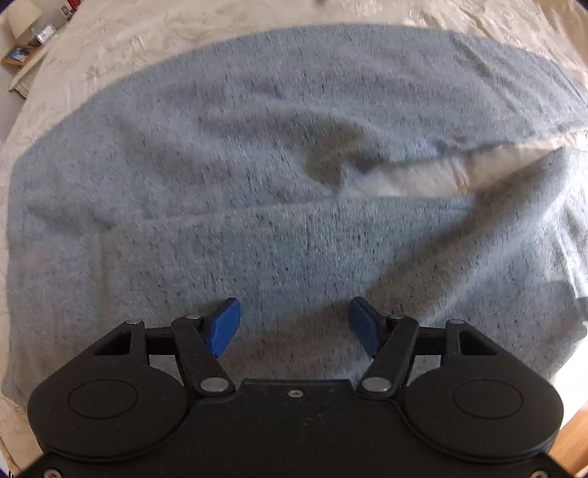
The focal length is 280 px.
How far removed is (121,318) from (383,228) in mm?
194

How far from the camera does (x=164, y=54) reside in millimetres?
242

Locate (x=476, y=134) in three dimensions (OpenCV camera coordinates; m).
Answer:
(0.153, -0.090, 0.185)

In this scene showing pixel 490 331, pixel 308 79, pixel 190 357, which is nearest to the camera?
pixel 190 357

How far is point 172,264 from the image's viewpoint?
169mm

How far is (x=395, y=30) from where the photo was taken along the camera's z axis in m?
0.224

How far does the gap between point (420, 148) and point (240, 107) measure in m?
0.143

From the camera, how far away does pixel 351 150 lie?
0.588 feet

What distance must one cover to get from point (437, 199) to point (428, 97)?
104 mm

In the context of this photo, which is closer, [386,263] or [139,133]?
[386,263]

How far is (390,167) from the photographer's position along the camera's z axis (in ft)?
0.598

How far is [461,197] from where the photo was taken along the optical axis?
170 millimetres

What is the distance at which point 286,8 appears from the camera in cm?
24.6

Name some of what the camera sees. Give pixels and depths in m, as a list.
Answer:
- pants [257, 239]: 0.170 m

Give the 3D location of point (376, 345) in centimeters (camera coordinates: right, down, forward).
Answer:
(3.0, 4.0, 9.7)

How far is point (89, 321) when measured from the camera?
0.168m

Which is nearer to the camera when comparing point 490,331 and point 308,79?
point 490,331

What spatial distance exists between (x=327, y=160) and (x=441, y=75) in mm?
161
